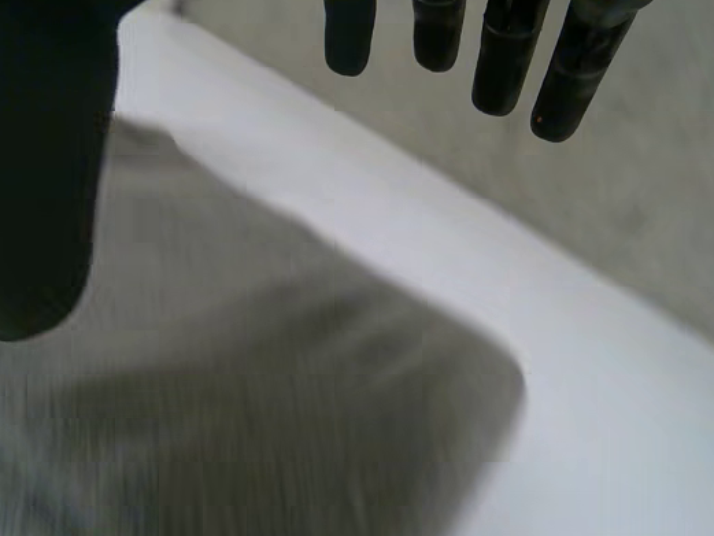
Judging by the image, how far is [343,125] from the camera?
2.383 feet

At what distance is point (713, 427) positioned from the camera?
1.378 feet

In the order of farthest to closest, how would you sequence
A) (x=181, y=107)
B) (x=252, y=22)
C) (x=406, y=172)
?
(x=252, y=22), (x=406, y=172), (x=181, y=107)

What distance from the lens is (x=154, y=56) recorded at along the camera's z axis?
25.02 inches

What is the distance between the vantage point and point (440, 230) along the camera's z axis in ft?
1.73

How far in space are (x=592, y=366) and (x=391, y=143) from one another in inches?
17.06

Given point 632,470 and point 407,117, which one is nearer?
point 632,470

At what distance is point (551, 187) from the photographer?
0.65 m

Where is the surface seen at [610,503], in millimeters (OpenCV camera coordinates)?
(134, 125, 293)

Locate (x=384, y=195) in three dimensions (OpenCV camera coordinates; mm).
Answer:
(27, -73, 545)

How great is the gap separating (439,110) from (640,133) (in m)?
0.23

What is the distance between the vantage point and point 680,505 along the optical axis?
12.47 inches

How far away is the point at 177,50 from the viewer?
70.3 centimetres

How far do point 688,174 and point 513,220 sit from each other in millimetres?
187

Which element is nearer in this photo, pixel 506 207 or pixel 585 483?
pixel 585 483

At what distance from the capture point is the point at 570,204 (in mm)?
641

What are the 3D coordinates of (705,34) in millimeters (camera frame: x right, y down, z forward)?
(346, -232, 547)

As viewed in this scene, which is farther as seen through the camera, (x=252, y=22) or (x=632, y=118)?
(x=252, y=22)

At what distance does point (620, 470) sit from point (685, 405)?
15.4cm

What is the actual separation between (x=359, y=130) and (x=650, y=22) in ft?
1.15

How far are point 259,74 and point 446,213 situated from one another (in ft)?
1.25

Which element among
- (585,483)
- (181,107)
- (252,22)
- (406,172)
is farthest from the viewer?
(252,22)

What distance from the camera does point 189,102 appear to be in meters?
0.56
